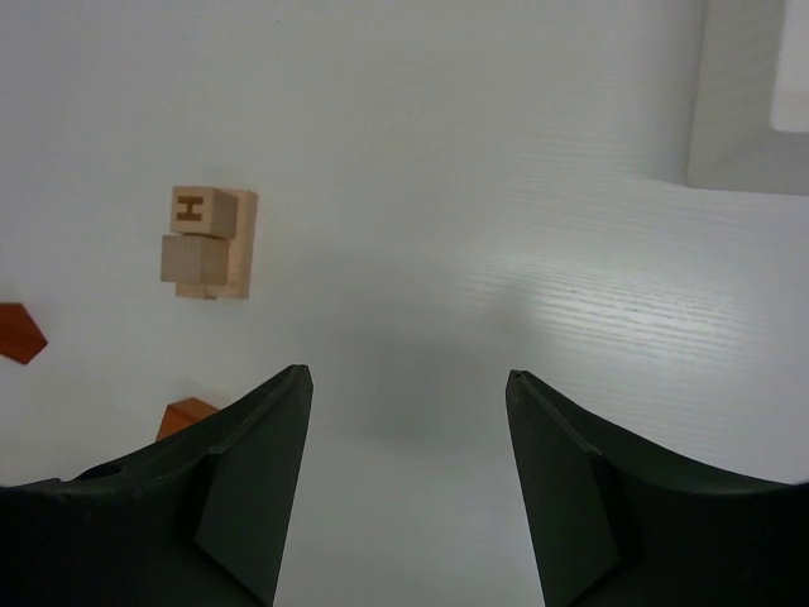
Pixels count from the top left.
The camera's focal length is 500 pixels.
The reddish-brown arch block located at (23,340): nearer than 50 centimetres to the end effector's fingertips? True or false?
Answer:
True.
